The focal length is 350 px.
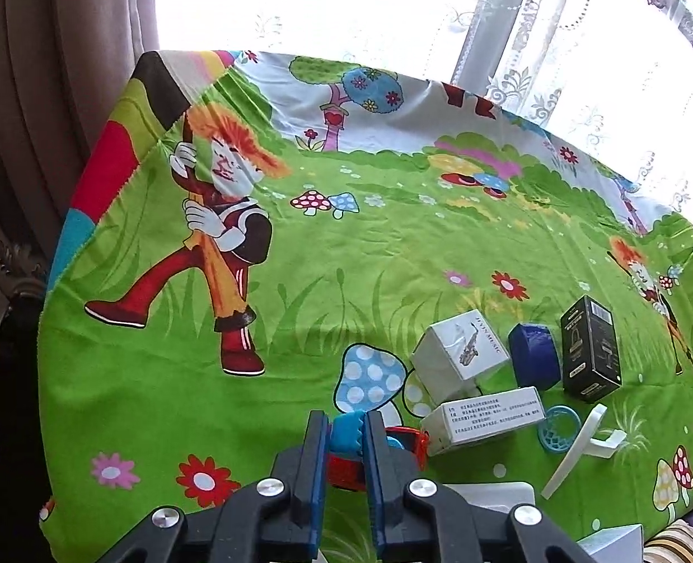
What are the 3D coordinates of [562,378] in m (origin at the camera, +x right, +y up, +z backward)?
(0.183, -0.075, -0.240)

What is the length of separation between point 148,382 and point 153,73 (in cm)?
23.4

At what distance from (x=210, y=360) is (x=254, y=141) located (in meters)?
0.248

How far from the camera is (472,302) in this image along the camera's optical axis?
273 mm

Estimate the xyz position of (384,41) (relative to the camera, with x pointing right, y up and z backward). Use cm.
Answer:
(6.8, 43.5, -50.6)

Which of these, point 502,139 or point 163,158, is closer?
point 163,158

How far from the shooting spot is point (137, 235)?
200 millimetres

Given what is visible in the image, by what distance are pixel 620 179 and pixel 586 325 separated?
573mm

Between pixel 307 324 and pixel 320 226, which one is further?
pixel 320 226

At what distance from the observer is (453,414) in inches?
6.60

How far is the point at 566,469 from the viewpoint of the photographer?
15.4 centimetres

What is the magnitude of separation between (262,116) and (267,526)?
0.409 m

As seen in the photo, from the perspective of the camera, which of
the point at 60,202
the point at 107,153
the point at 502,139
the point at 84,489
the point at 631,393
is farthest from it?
the point at 502,139

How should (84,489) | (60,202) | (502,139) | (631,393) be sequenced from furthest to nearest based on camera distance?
(502,139) > (60,202) > (631,393) > (84,489)

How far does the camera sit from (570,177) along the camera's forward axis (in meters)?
0.514

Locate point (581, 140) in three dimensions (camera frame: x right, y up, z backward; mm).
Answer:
(489, 317, -563)

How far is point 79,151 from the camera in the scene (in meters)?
0.362

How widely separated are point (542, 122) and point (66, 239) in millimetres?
725

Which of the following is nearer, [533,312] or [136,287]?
[136,287]

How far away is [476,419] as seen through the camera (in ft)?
0.552

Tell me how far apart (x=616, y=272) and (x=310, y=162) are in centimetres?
43.0

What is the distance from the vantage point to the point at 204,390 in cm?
18.1

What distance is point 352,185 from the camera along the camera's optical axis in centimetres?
35.2
